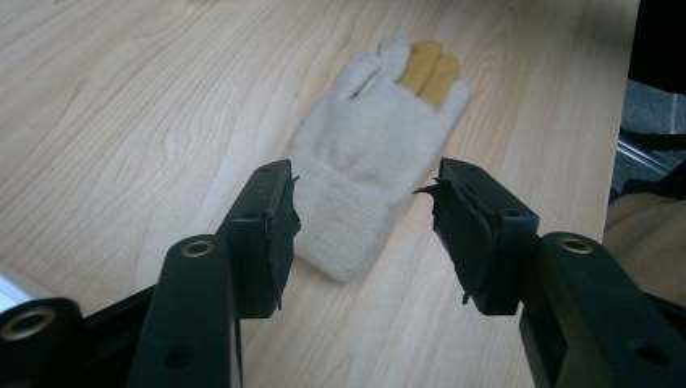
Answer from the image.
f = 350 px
Q1. checking depth order, pixel (369,186) or pixel (470,217) nearer the camera?
A1. Pixel (470,217).

Q2. How far from the camera would you say pixel (359,274) is (inches)?
A2. 8.0in.

Q3. Taking depth into account, what's the distance between pixel (369,186) and pixel (292,154) (inches)?
A3. 2.1in.

Q4. What's the straight distance from pixel (602,178) over to pixel (359,274) (inches)?
A4. 8.0in.

